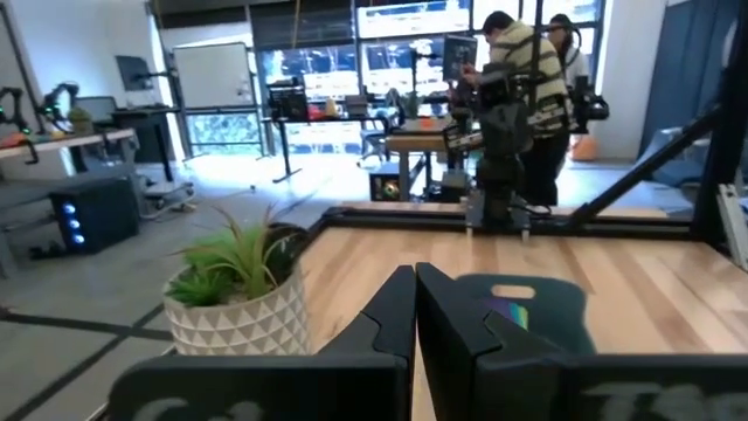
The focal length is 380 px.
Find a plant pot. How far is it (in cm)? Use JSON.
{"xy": [240, 322], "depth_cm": 32.8}
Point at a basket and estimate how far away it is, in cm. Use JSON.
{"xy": [561, 310], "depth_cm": 42.8}
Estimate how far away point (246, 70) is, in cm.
359.9
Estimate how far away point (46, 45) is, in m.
3.182
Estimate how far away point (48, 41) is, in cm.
320.6
